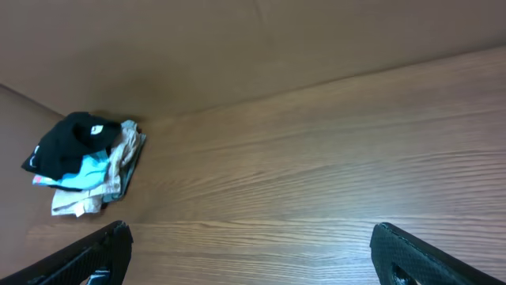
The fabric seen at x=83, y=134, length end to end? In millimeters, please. 233
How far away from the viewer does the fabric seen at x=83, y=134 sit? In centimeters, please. 73
